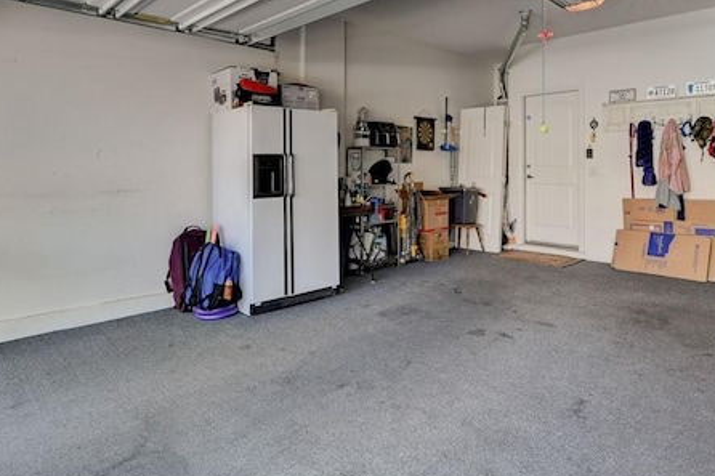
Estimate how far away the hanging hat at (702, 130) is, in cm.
537.9
